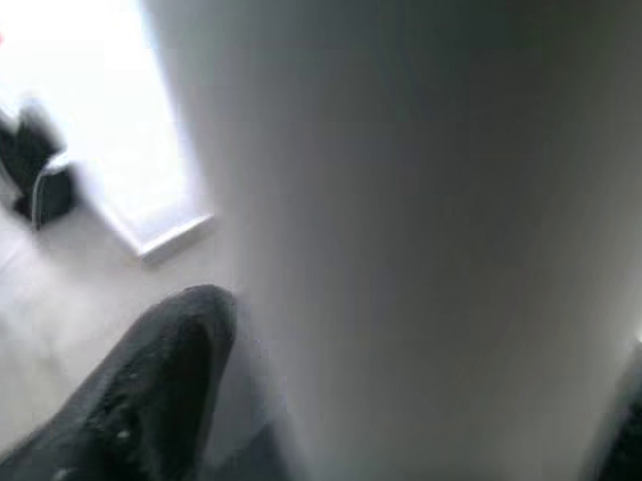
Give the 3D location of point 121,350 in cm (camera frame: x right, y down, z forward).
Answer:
(-3.0, 1.7, 6.9)

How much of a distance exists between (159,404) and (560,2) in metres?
0.073

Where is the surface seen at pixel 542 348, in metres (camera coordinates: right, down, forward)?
(0.030, 0.015, 0.063)

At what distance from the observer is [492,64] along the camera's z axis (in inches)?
2.14

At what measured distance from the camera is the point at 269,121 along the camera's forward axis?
0.063m

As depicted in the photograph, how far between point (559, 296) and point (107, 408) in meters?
0.061

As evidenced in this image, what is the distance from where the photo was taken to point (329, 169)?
0.057 metres

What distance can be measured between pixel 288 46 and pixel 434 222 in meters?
0.030

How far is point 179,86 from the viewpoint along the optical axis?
58 mm

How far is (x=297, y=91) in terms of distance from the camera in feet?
0.201

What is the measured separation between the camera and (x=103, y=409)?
61 millimetres

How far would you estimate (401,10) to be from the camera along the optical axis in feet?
0.187

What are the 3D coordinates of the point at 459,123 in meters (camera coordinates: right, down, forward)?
(0.015, -0.013, 0.050)

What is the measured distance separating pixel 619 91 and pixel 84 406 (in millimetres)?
79

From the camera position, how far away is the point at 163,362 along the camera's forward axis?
6.9 centimetres

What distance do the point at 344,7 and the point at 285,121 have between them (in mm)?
16

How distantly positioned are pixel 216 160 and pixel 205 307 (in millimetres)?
28

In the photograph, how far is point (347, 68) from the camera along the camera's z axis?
59 millimetres
